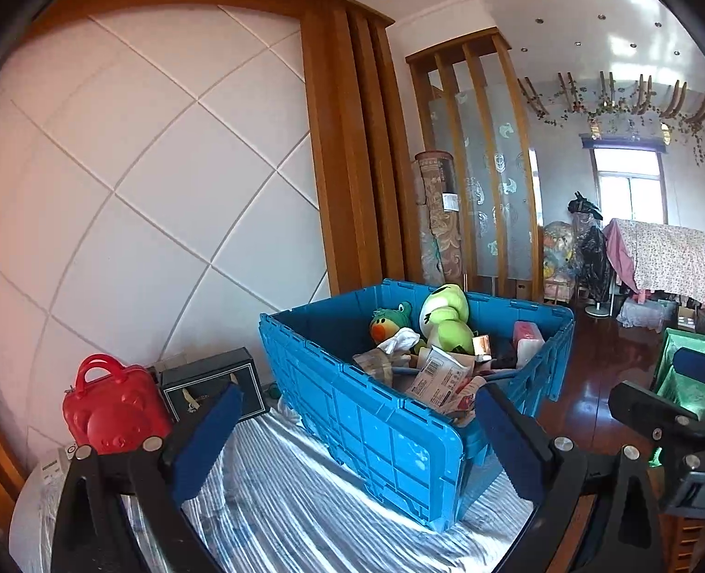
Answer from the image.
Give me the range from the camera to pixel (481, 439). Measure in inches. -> In camera coordinates, pixel (481, 439) has a depth of 8.7 inches.
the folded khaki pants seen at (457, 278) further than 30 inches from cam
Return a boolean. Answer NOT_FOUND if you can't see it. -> NOT_FOUND
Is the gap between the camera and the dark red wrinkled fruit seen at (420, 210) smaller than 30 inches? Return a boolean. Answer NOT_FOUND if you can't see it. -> NOT_FOUND
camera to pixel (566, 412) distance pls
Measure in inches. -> By my estimate, pixel (566, 412) is 52.4 inches from the camera.
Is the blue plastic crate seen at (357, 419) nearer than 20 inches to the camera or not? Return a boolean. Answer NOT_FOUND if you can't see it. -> True
